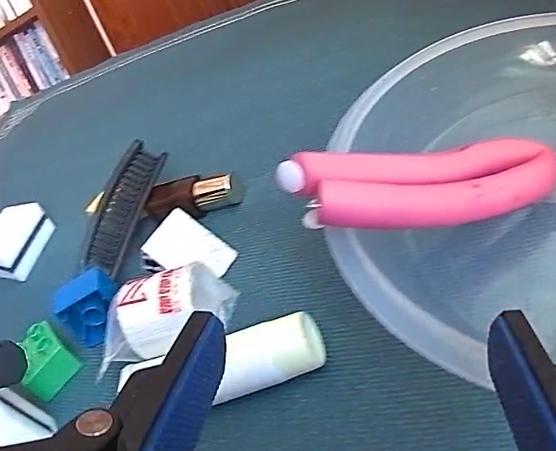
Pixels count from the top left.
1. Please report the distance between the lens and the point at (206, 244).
267 mm
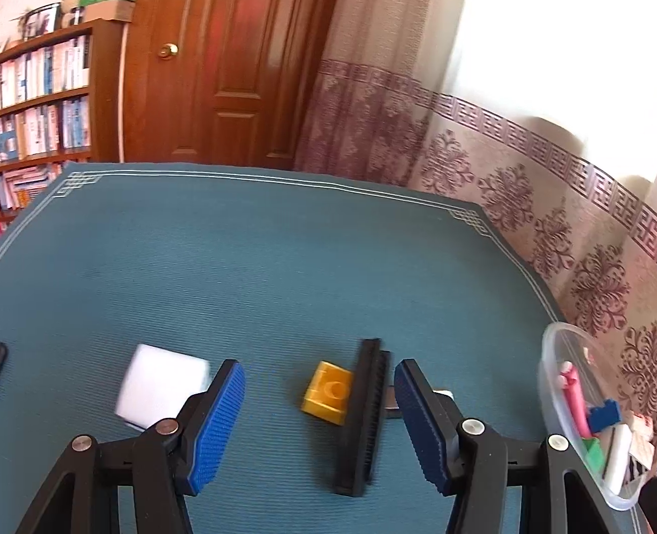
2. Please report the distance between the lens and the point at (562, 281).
366 mm
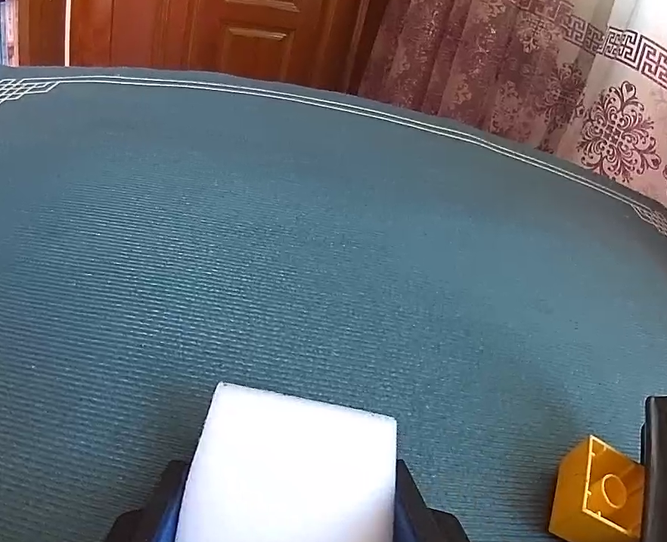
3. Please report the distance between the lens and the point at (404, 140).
359 mm
